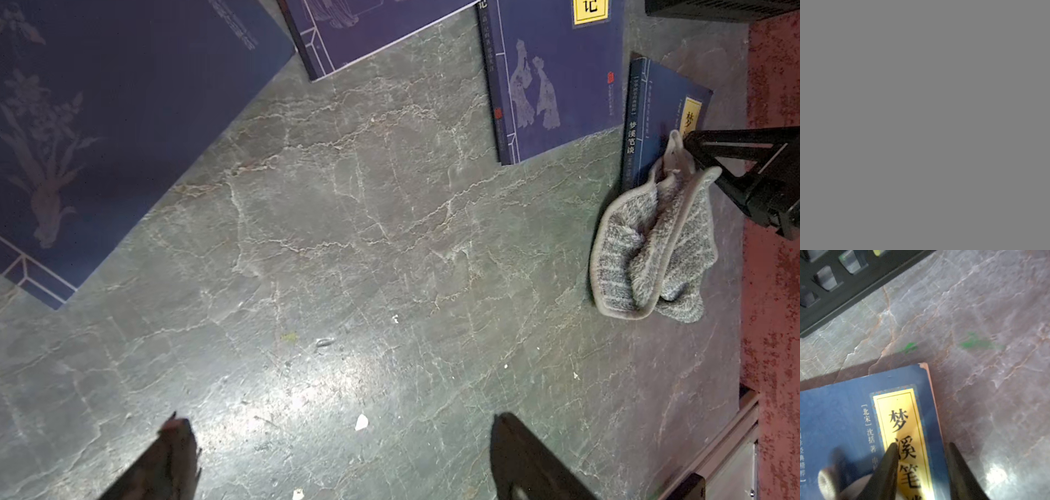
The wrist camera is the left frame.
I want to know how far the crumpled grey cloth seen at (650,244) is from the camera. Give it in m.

0.358m.

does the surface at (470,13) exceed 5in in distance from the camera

Yes.

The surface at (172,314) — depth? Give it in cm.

15.5cm.

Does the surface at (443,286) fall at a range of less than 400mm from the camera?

Yes.

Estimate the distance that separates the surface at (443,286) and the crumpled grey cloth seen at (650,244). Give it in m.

0.215m.

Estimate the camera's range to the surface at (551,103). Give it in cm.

28.5cm.

